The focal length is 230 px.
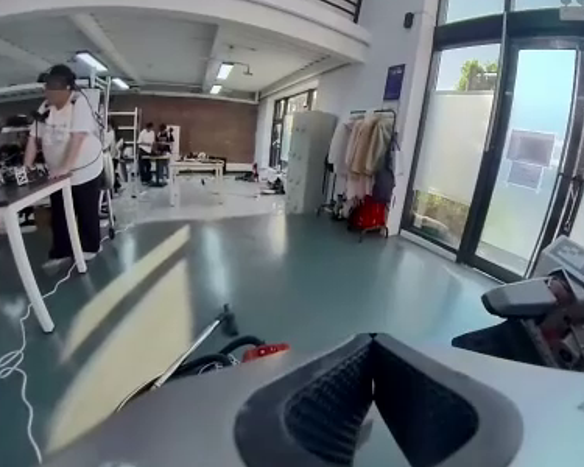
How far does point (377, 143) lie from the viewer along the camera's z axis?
229.4cm

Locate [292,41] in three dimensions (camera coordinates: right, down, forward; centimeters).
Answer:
(-16.6, -243.9, 257.5)

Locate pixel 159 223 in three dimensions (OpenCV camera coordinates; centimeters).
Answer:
(-158.8, -10.4, 285.0)

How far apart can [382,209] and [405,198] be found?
16.53 inches

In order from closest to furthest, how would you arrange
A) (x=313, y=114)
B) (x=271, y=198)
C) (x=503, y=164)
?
(x=503, y=164)
(x=313, y=114)
(x=271, y=198)

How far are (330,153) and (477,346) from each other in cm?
304.0

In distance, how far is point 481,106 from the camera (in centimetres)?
165.2

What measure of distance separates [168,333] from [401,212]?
267.5cm

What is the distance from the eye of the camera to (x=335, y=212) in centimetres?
316.3

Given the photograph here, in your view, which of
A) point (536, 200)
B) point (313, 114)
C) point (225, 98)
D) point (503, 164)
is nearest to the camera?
point (536, 200)

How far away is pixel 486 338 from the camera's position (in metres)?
0.200

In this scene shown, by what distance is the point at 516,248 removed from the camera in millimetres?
1526

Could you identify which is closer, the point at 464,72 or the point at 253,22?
the point at 464,72

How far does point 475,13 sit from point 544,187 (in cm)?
210.0

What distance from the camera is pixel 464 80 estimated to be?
1.772 meters

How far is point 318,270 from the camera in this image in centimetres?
203.4

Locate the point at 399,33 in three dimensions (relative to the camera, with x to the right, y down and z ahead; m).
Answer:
(1.135, -2.511, 2.138)

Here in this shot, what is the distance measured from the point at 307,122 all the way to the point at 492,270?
10.895 feet

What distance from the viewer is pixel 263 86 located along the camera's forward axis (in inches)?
249.99

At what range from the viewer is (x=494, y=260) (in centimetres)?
175.5

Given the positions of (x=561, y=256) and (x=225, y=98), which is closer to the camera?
(x=561, y=256)

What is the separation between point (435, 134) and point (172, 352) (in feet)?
9.993
